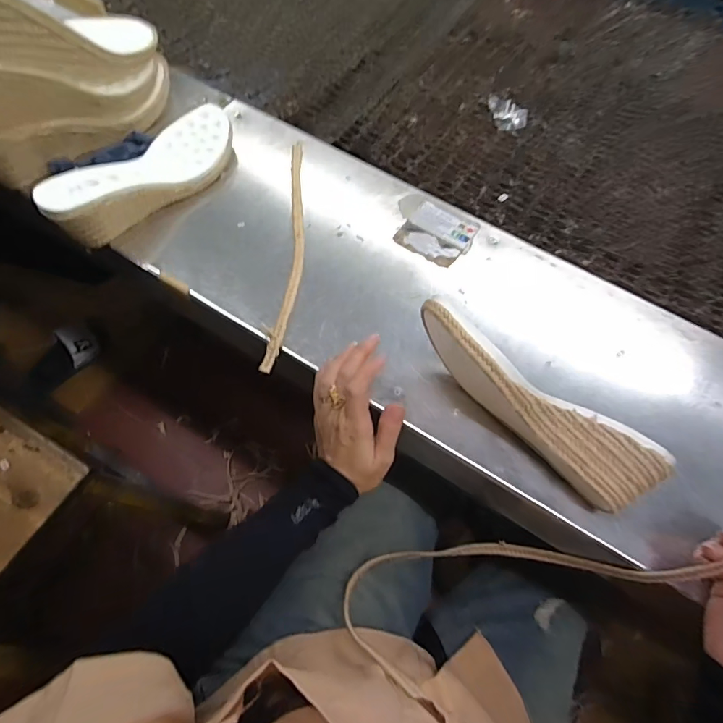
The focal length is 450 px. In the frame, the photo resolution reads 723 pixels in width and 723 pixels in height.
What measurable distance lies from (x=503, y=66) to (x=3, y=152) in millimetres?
681

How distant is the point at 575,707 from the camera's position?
3.301ft

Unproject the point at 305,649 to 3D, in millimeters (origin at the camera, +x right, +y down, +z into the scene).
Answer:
(-52, 266, 418)

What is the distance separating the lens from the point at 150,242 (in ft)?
1.55

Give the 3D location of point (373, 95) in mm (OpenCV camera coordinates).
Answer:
(17, -383, 641)

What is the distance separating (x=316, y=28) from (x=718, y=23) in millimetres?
722

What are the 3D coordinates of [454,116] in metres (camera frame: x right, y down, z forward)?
(0.134, -0.351, 0.638)

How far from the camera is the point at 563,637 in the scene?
511 millimetres

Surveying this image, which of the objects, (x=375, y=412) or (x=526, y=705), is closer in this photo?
(x=375, y=412)

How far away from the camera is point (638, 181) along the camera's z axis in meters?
0.61

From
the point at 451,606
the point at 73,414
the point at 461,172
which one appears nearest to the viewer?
the point at 451,606

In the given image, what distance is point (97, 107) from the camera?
0.48 metres

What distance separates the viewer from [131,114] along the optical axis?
1.683 ft

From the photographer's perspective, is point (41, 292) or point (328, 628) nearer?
point (328, 628)

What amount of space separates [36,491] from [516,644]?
57.7cm

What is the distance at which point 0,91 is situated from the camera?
409 millimetres

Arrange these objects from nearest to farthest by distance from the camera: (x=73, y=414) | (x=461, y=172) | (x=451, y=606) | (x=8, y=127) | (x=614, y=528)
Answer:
(x=614, y=528) < (x=8, y=127) < (x=451, y=606) < (x=461, y=172) < (x=73, y=414)

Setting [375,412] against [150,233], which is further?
[150,233]

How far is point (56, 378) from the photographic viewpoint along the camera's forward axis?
1239mm

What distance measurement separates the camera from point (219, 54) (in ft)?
2.16

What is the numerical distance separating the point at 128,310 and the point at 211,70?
777 mm

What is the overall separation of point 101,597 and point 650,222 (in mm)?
1208

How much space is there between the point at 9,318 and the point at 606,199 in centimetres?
154.1
